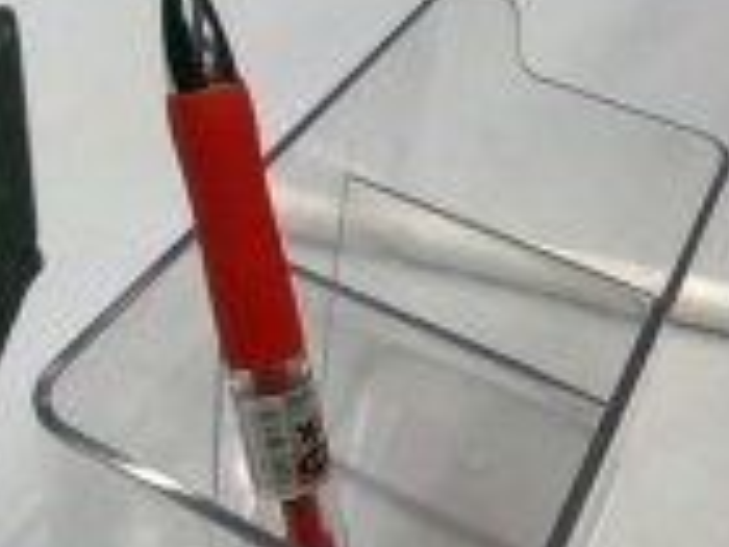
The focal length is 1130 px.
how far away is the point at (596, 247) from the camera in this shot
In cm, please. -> About 24 cm.
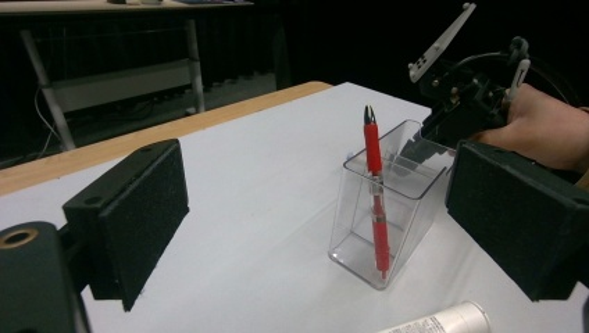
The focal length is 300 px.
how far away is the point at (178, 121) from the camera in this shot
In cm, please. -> About 56 cm.
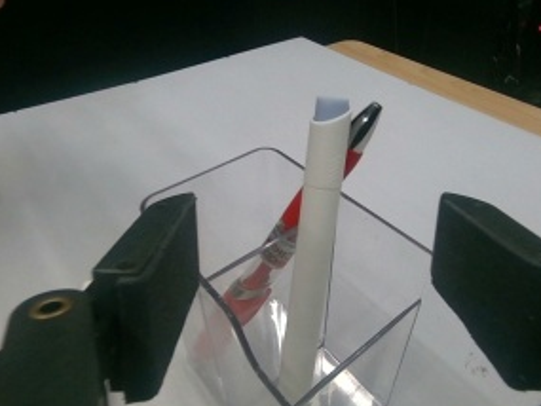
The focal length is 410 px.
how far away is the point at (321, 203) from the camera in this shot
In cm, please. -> About 13 cm.
